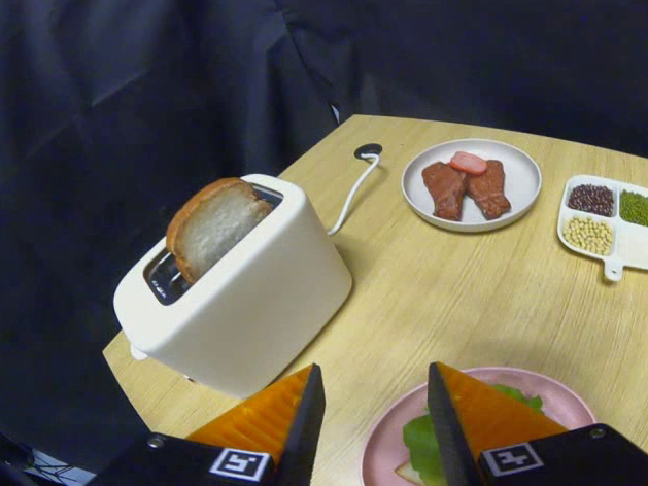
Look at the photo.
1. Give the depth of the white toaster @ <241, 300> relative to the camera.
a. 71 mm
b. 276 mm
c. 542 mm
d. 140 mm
b
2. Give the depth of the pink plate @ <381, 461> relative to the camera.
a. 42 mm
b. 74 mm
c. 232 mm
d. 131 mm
c
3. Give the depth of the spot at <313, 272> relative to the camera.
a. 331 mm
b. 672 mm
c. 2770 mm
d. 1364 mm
a
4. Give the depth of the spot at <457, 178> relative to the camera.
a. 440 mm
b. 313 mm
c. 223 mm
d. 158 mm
a
